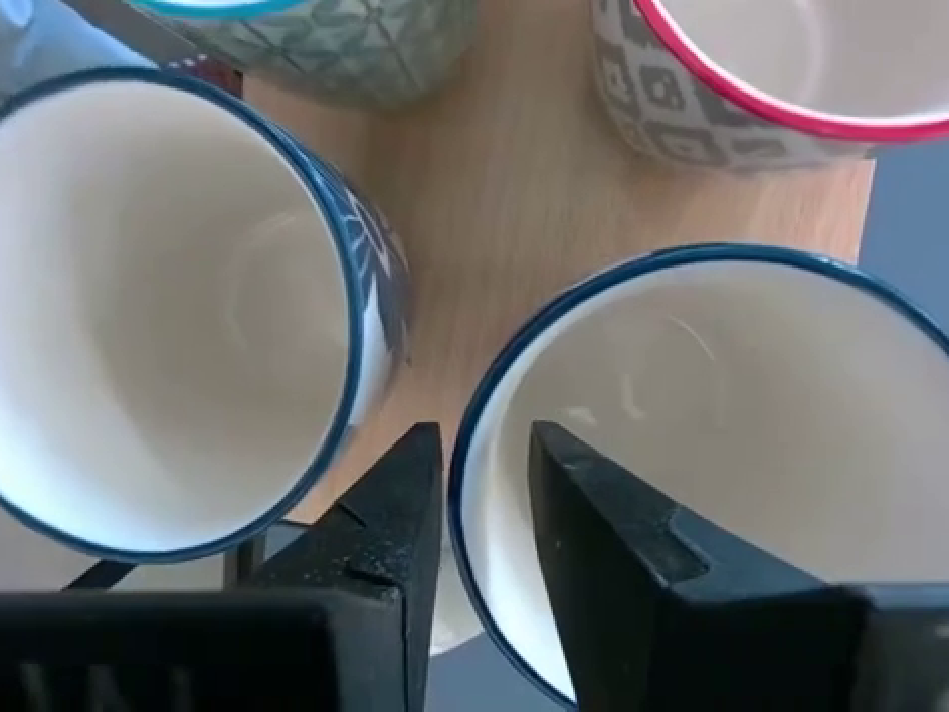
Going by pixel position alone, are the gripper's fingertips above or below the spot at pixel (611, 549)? In the picture, the gripper's fingertips are above the spot at pixel (611, 549).
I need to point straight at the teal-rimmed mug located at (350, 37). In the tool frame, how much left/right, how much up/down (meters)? Move 0.03 meters left and 0.07 meters up.
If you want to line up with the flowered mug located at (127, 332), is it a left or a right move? I'd say left.
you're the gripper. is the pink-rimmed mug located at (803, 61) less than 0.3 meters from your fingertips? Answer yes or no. yes
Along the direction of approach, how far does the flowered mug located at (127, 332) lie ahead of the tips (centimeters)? 5 centimeters forward.
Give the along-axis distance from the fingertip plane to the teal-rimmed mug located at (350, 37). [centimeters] About 4 centimeters, forward only.
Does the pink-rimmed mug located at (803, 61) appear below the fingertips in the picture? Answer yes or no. No.
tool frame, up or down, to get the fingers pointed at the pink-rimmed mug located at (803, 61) Move up.
